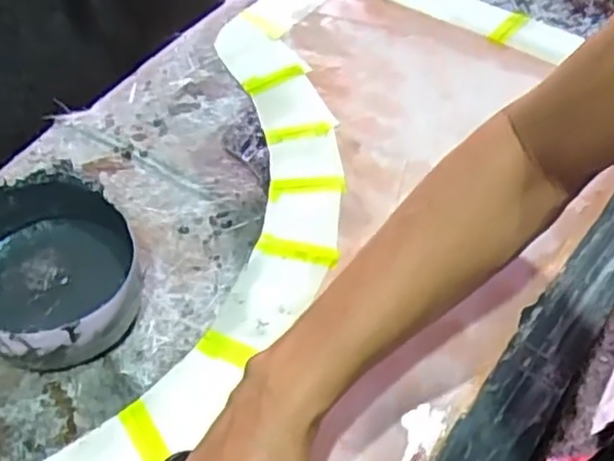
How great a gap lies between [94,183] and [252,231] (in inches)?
7.07

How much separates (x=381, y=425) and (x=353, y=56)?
36.9 cm

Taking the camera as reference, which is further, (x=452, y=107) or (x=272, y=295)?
(x=452, y=107)

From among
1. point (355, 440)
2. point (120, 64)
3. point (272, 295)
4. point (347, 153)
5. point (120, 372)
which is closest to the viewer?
point (355, 440)

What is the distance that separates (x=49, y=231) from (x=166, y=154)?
17.2 cm

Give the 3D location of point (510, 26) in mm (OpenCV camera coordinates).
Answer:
(207, -207, 709)

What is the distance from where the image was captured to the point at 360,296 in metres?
0.383

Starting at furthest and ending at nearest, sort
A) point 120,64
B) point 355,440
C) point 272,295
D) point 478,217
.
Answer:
point 120,64
point 272,295
point 355,440
point 478,217

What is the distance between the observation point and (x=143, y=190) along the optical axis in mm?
794

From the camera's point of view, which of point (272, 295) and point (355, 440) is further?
point (272, 295)

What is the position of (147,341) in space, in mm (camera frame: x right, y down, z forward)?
(-161, 112, 690)

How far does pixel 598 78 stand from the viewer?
1.100 ft

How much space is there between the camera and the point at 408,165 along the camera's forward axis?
580 mm

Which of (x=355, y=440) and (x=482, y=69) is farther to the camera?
(x=482, y=69)

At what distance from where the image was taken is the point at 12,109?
1366mm

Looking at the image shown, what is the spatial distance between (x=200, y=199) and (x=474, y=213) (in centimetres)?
45.8

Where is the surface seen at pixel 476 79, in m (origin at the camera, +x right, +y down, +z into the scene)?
(0.157, -0.140, 0.644)

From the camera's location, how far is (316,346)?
37.6 cm

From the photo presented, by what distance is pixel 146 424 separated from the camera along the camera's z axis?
458 mm

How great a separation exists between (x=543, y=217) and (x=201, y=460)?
9.46 inches

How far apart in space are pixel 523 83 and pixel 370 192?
186mm

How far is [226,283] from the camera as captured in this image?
738 millimetres

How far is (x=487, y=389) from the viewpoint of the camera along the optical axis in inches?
18.51
